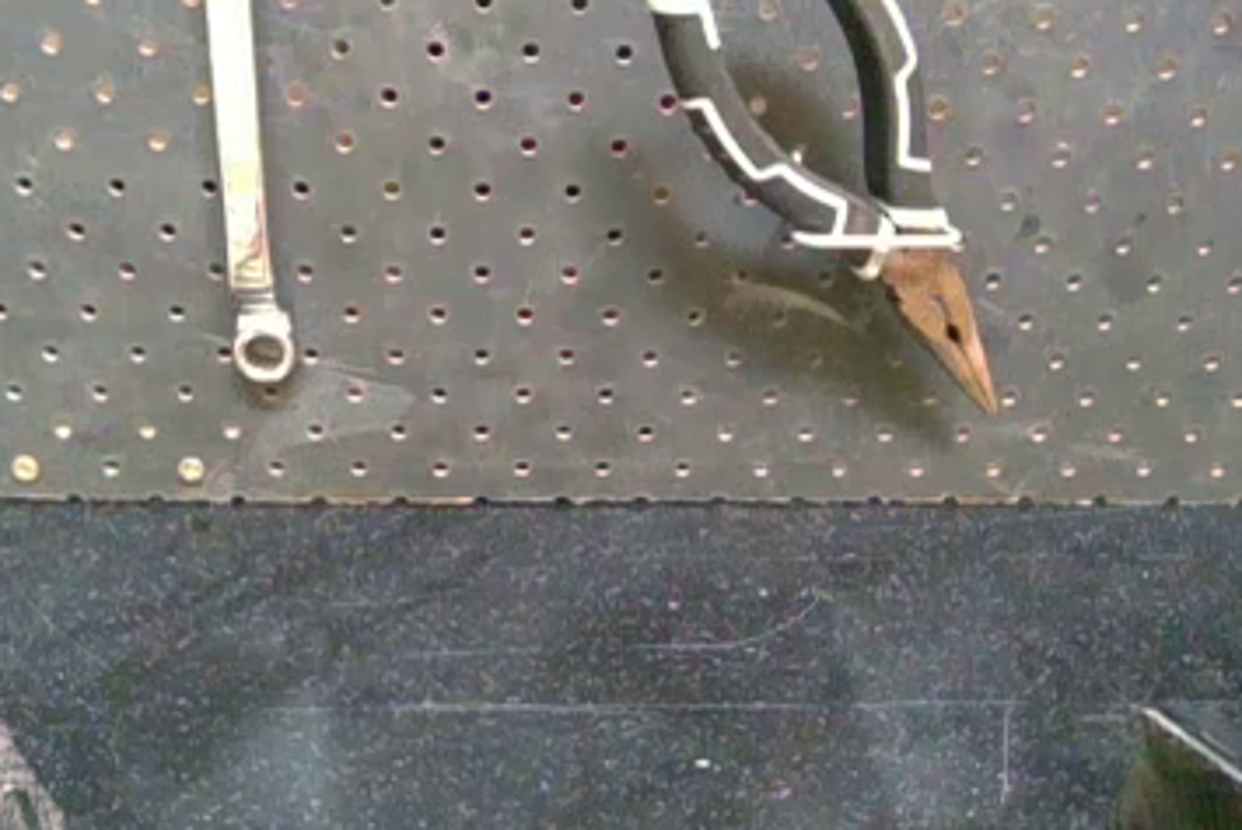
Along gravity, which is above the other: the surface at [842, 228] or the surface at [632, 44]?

the surface at [632, 44]

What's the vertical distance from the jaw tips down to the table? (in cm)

14.8 centimeters

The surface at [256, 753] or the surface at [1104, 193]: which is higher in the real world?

the surface at [1104, 193]

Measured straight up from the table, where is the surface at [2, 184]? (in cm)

10.4 centimeters

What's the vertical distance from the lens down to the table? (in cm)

22.8 centimeters

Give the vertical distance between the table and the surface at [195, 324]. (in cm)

6.2 centimeters

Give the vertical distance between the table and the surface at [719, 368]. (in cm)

5.0 centimeters

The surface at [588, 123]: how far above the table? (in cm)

12.5 centimeters

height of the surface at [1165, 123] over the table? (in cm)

13.0 centimeters

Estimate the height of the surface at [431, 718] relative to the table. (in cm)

0.0 centimeters

